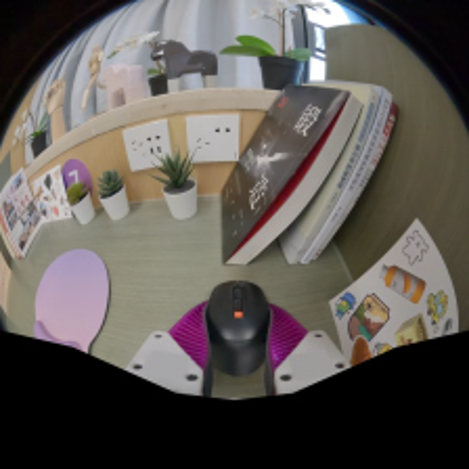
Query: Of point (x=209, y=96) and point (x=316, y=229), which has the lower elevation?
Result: Point (x=316, y=229)
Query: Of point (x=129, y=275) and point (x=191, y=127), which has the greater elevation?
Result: Point (x=191, y=127)
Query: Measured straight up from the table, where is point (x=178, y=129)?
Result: Approx. 5.7in
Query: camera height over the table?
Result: Approx. 8.0in
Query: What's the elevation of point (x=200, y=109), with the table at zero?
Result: Approx. 6.9in
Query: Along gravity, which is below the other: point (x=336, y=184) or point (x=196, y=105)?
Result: Point (x=336, y=184)
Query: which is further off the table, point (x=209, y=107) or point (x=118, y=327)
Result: Point (x=209, y=107)
